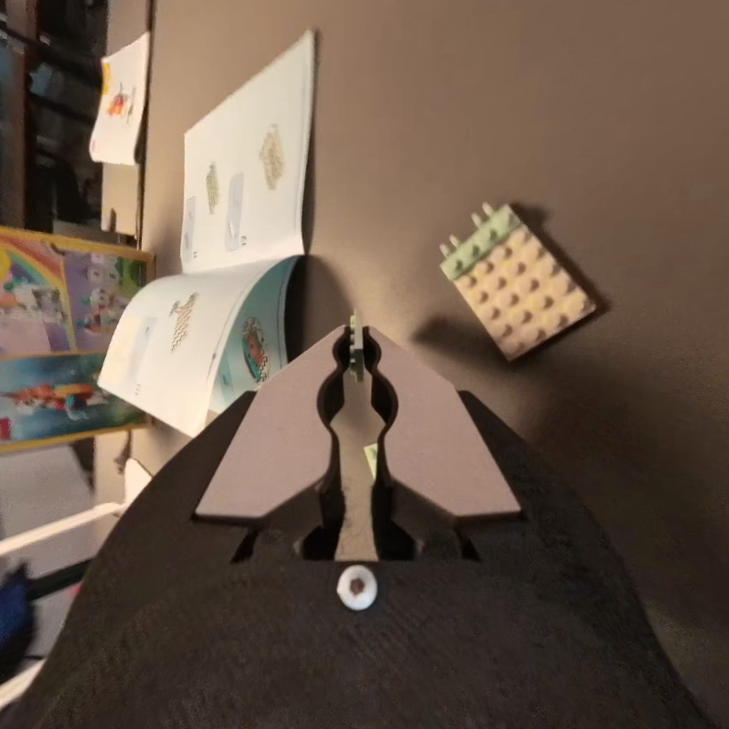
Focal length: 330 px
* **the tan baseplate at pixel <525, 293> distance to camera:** 4.8 inches
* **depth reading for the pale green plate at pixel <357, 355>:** 5.1 inches
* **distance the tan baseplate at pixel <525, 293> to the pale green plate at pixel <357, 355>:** 2.6 inches
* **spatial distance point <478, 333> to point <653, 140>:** 3.1 inches
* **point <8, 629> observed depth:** 39.5 inches
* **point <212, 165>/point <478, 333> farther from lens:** point <212, 165>
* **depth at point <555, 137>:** 4.6 inches
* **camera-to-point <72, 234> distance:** 16.8 inches
